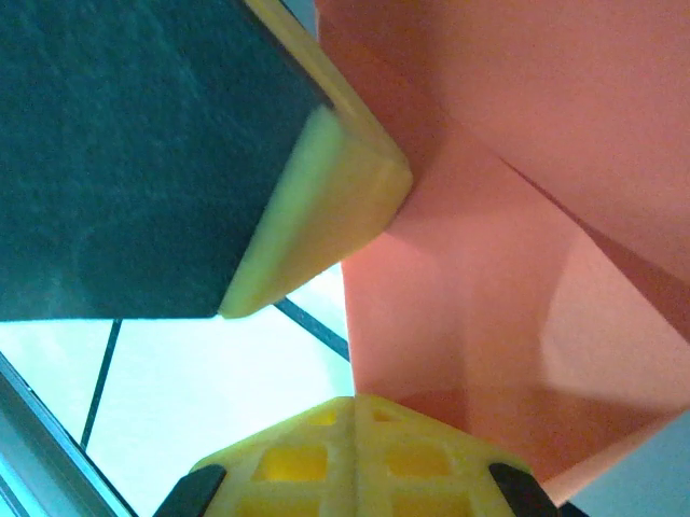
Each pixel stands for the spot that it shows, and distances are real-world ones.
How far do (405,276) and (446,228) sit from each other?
0.013 metres

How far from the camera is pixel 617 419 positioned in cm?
7.1

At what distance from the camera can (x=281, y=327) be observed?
0.104 metres

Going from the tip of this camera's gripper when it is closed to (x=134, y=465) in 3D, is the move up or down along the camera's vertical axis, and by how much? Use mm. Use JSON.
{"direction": "down", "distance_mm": 33}

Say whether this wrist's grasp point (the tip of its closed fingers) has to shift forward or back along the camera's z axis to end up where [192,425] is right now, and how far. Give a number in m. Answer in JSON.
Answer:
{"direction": "forward", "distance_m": 0.031}

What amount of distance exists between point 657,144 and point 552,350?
1.45 inches

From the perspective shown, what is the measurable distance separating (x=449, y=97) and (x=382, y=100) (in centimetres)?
1.4

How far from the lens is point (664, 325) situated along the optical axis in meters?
0.067

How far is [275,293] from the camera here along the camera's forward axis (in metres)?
0.062

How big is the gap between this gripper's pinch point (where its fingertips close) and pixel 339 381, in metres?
0.009

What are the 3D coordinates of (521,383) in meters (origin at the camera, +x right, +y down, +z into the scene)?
(0.032, 0.022, 0.078)

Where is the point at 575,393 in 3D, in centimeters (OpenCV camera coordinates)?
(4.0, 2.3, 7.4)

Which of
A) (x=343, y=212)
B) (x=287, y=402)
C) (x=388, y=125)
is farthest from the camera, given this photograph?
(x=287, y=402)

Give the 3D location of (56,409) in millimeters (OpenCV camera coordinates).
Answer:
(-109, 56, 159)

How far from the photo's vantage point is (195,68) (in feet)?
0.132

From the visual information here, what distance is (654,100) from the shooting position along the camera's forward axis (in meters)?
0.064

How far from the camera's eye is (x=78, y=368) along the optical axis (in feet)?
0.491

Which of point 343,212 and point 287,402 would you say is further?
point 287,402

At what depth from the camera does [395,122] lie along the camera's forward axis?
84mm

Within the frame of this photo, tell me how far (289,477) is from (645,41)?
0.090 meters

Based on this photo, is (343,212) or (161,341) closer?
(343,212)

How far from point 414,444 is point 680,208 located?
0.056m

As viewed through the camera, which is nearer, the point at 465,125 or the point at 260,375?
the point at 465,125

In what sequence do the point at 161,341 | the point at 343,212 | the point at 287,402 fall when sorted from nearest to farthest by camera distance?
1. the point at 343,212
2. the point at 287,402
3. the point at 161,341

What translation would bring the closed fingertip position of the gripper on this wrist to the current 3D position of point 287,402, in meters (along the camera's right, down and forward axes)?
(-0.016, 0.000, 0.013)

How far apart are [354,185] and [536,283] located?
41 mm

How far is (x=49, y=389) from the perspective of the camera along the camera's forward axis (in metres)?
0.161
